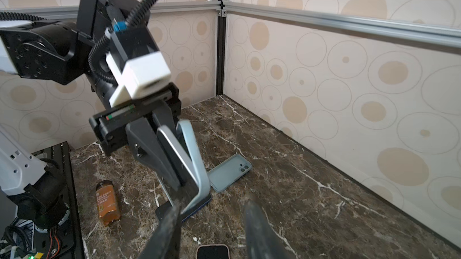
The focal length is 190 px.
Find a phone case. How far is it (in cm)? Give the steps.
Pixel: (225, 174)
Endpoints: (222, 162), (235, 180)
Apparent span = sqrt((235 - 222)^2 + (180 - 162)^2) = 22 px
True span ≈ 7.1 cm
Distance from the camera = focal length * true span / apparent span = 190 * 7.1 / 22 = 61.3 cm
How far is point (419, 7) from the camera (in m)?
0.420
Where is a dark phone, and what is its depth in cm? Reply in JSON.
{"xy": [212, 254], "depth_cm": 42.4}
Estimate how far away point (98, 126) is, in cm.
19.2
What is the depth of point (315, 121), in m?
0.701
